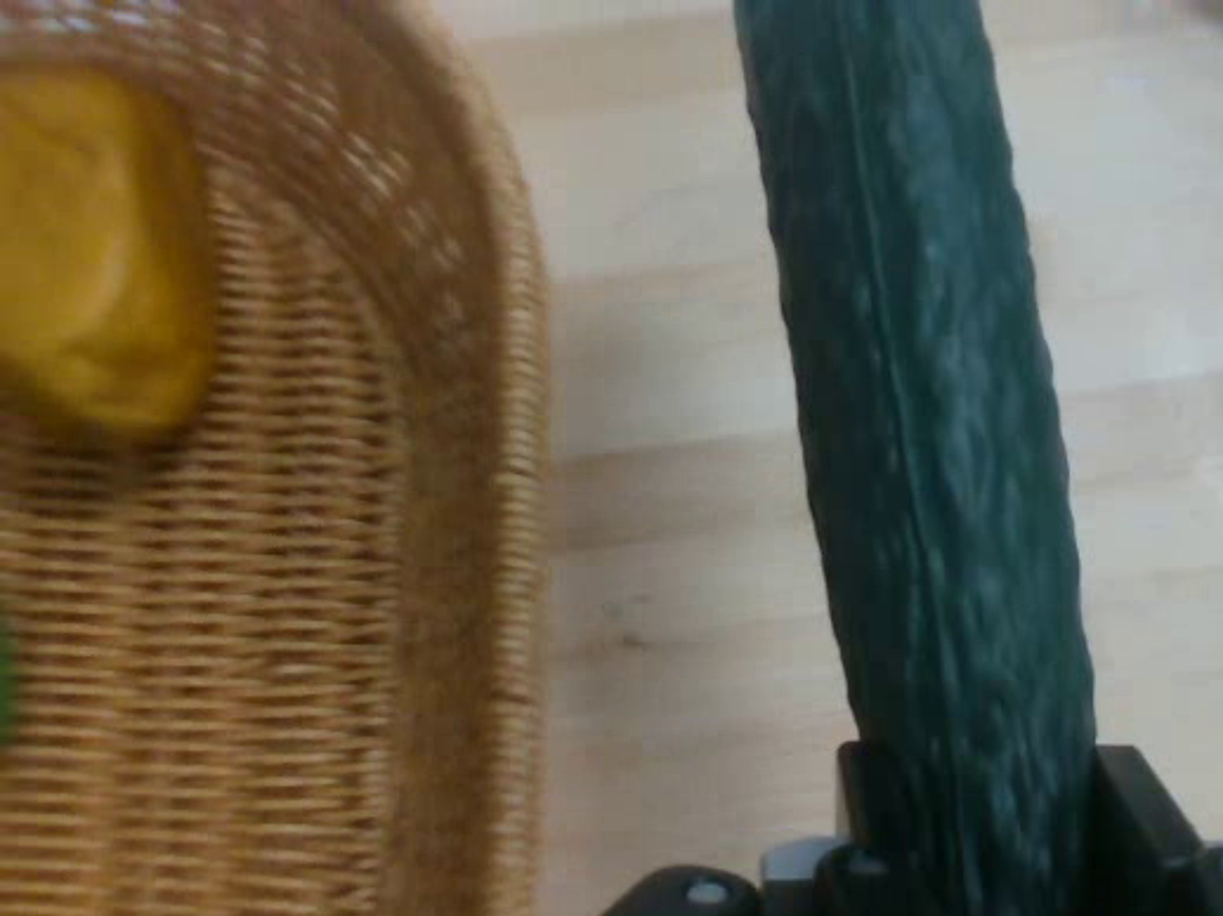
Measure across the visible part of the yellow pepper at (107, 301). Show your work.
True size ≈ 8.2 cm
Edges: (107, 74), (107, 445)
Size in the image = 445 - 74 = 371 px
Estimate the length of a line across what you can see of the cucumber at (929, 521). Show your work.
True size ≈ 2.9 cm
Edges: (820, 538), (1067, 500)
Size in the image = √((1067 - 820)² + (538 - 500)²) = 250 px
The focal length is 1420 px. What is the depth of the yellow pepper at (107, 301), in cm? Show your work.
Depth = focal length · true size / size in the image = 1420 · 8.2 / 371 = 31.4 cm
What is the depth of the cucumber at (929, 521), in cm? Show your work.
Depth = focal length · true size / size in the image = 1420 · 2.9 / 250 = 16.5 cm
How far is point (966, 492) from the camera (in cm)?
16.1
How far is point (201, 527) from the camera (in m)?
0.346
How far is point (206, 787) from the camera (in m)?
0.334
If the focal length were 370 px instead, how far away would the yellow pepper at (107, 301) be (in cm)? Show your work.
Depth = focal length · true size / size in the image = 370 · 8.2 / 371 = 8.2 cm
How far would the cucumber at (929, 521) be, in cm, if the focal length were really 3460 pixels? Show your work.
Depth = focal length · true size / size in the image = 3460 · 2.9 / 250 = 40.1 cm
